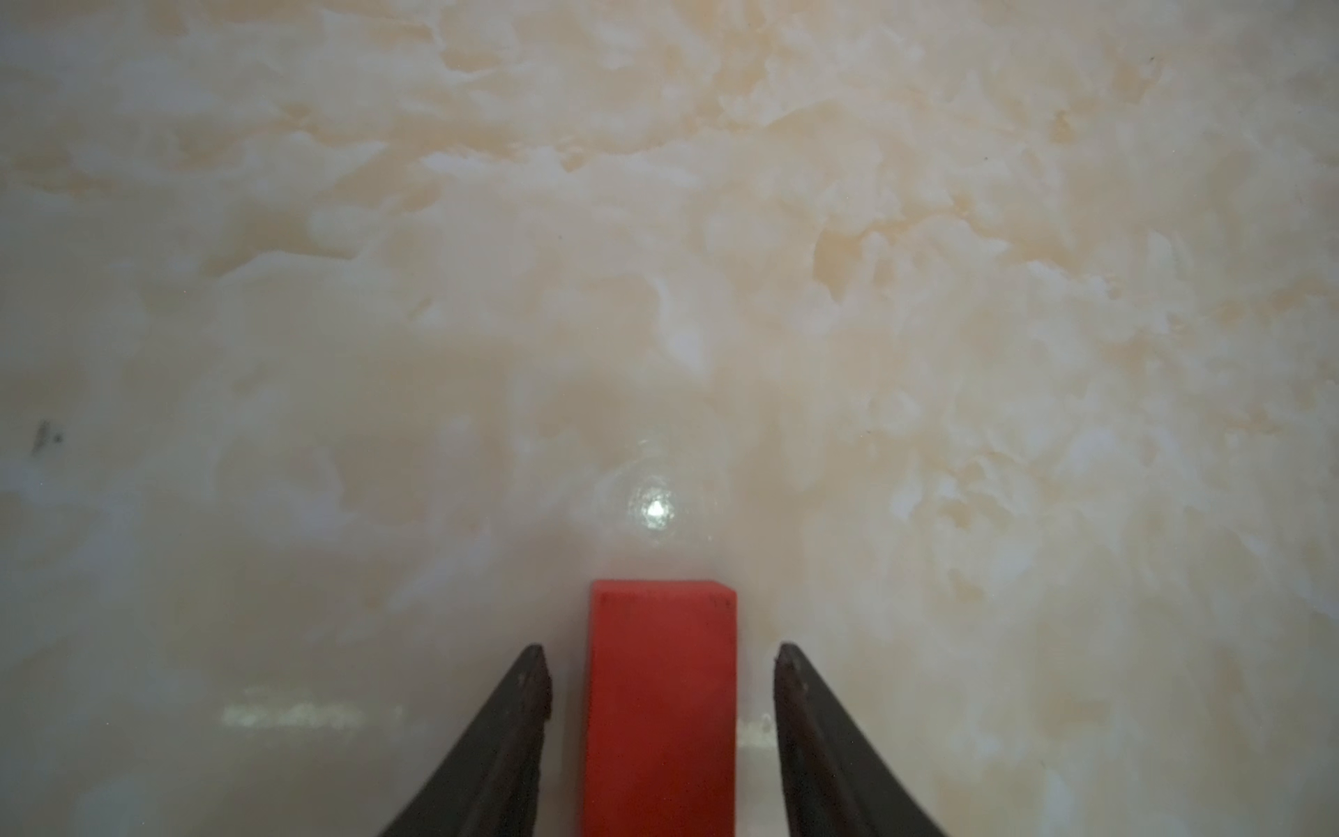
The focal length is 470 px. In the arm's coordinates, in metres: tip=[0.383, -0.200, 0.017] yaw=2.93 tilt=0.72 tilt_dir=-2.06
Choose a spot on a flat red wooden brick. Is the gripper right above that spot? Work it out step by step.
Flat red wooden brick: pixel (662, 724)
Going straight down, the gripper lands at: (663, 673)
Error right in the picture ≈ -0.003 m
Error up in the picture ≈ -0.004 m
Picture right, in the arm's axes = (cos(yaw), sin(yaw)) = (cos(2.93), sin(2.93)) = (-0.978, 0.210)
Picture up, in the arm's axes = (-sin(yaw), cos(yaw)) = (-0.210, -0.978)
Move = error right × picture right + error up × picture up = -0.003 × (-0.978, 0.210) + (-0.004) × (-0.210, -0.978) = (0.004, 0.003) m
Target = tip + move = (0.383, -0.200) + (0.004, 0.003) = (0.387, -0.197) m
Distance to move = √(0.004² + 0.003²) = 0.005 m
Lined up (within 0.02 m)? 0.005 < 0.02, so yes
